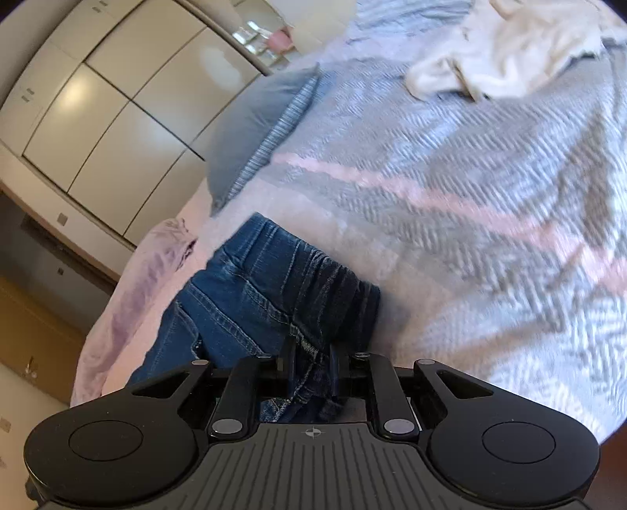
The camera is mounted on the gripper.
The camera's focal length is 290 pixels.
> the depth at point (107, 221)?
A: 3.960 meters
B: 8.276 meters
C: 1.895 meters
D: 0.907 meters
C
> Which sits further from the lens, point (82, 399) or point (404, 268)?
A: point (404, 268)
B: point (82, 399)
B
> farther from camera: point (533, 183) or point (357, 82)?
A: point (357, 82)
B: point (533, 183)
A
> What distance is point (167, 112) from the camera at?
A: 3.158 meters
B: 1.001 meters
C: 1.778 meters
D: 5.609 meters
C
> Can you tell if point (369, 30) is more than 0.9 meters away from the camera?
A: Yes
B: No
B
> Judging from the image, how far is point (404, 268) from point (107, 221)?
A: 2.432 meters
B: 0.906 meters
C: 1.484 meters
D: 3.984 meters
A
